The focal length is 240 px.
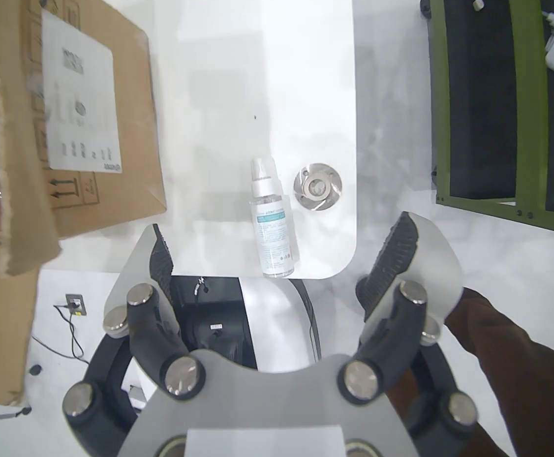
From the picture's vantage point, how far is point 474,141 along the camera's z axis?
2.079 ft

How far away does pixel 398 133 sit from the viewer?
784 mm

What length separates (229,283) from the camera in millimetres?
754

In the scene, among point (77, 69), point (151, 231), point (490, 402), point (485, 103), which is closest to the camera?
point (151, 231)

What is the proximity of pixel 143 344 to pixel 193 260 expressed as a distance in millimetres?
279

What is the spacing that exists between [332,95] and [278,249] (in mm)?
184

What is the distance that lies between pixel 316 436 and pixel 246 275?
27.9cm

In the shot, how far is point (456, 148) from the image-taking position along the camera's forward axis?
64.7 cm

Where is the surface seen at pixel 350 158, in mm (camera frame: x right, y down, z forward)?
(82, -80, 265)

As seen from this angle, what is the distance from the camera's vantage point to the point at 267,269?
274 mm

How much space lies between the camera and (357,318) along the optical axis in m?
0.868

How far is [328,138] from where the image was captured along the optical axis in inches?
10.47

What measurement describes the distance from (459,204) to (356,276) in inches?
16.30

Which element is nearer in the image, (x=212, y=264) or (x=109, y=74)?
(x=109, y=74)

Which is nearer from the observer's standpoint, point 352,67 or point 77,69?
point 77,69

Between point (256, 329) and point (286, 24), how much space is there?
645 mm

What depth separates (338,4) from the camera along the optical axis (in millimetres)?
234

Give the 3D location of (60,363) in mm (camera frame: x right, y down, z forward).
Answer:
(-1265, 790, 1313)

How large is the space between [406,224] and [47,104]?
0.853 feet

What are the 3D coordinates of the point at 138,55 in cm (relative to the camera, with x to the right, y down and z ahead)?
(-16.9, -20.8, 26.4)

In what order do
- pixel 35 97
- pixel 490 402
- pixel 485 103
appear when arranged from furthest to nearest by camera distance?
1. pixel 490 402
2. pixel 485 103
3. pixel 35 97

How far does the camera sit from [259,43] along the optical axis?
0.258m

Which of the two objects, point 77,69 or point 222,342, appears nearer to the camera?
point 77,69
